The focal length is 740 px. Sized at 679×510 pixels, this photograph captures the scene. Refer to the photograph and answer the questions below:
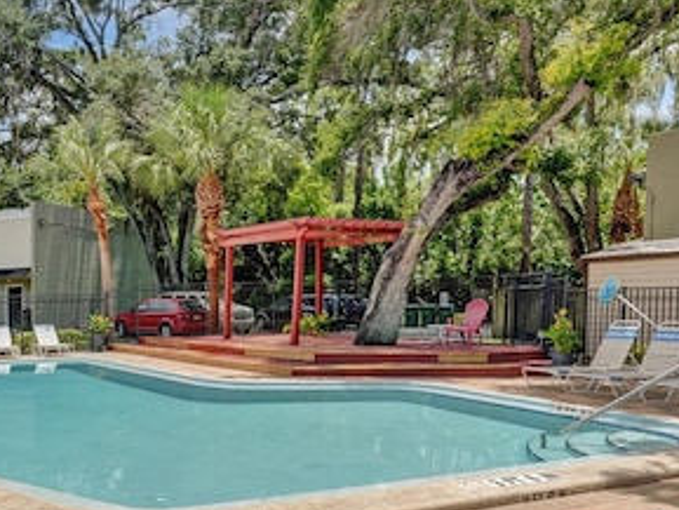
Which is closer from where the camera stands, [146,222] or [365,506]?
[365,506]

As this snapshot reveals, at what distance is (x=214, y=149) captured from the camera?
20.7 meters

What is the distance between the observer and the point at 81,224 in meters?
25.2

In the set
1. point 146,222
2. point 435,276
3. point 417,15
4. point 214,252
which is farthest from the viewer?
point 435,276

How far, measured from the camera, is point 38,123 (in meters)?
27.4

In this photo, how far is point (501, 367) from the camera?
47.9 feet

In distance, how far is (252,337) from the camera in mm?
19582

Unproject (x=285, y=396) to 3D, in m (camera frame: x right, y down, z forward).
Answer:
(-0.88, 2.24, 11.73)

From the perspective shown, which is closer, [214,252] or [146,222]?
[214,252]

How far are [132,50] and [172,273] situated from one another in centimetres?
875

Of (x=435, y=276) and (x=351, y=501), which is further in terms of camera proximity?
(x=435, y=276)

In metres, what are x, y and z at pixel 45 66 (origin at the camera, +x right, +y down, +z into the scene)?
(-10.87, -7.00, 26.84)

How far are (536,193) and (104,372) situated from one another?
19.9 m

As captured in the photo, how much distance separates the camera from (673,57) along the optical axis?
21396 millimetres

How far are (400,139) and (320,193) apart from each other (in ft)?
23.9

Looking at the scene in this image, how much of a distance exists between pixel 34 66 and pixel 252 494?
2424 centimetres

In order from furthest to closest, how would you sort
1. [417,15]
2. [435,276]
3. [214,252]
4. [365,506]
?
[435,276] → [214,252] → [417,15] → [365,506]

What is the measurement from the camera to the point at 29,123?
2716 centimetres

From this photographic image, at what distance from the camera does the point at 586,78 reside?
14175mm

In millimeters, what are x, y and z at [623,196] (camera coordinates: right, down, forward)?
(7409, -1440, 22727)

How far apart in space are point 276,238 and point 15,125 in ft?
50.9

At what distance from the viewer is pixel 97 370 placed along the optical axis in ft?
50.1

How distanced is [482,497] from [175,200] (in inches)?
849
